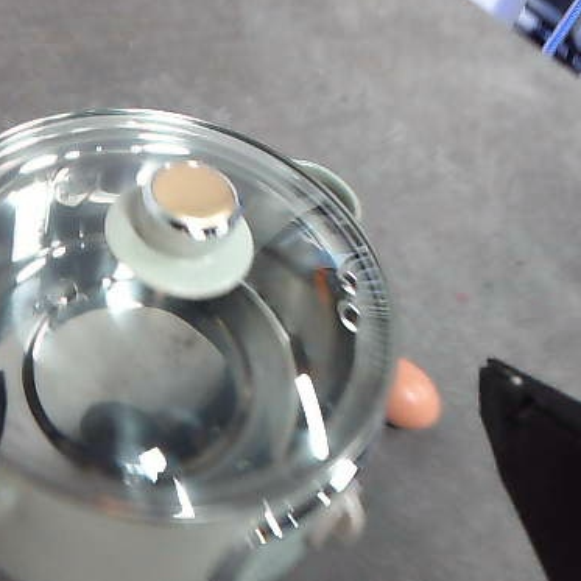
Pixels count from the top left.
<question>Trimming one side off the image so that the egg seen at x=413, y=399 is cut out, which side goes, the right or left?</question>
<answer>Right.</answer>
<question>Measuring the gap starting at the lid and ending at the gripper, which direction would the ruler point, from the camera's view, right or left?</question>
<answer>Right.</answer>
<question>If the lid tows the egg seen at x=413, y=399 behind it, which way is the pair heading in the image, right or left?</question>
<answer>Left.</answer>
